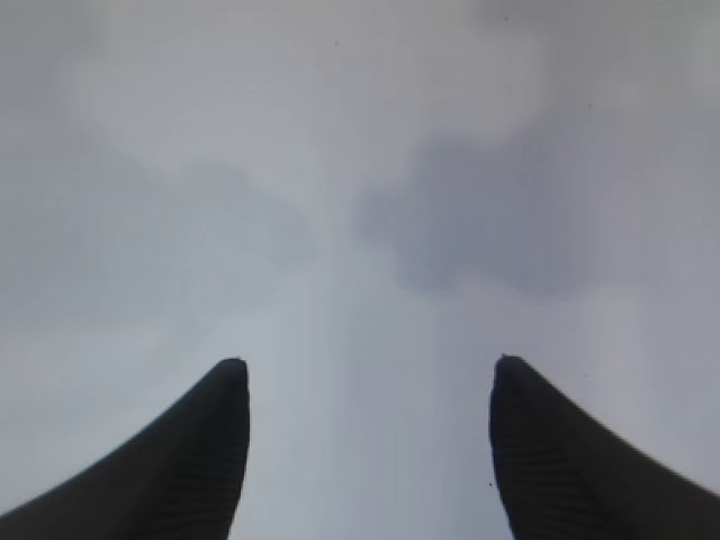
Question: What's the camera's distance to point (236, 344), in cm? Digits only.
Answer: 23.6

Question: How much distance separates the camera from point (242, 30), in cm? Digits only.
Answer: 23.7

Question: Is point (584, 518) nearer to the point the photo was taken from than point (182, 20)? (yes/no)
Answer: Yes.

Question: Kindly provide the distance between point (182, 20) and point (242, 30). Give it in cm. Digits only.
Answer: 2.5

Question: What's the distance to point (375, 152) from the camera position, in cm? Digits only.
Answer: 23.7

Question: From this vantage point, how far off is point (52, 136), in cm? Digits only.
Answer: 23.6

